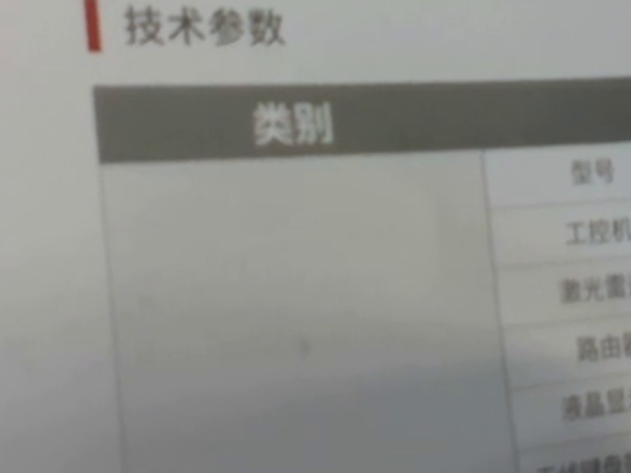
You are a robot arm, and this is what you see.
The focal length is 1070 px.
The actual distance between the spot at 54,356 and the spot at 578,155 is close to 6.9cm.
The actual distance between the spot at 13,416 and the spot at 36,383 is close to 0.4cm.
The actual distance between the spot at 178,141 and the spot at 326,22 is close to 2.4cm.
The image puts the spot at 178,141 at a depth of 12.3cm.
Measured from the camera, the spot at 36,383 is 11.8cm away.
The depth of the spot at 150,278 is 12.1cm.
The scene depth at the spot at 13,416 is 11.7cm.
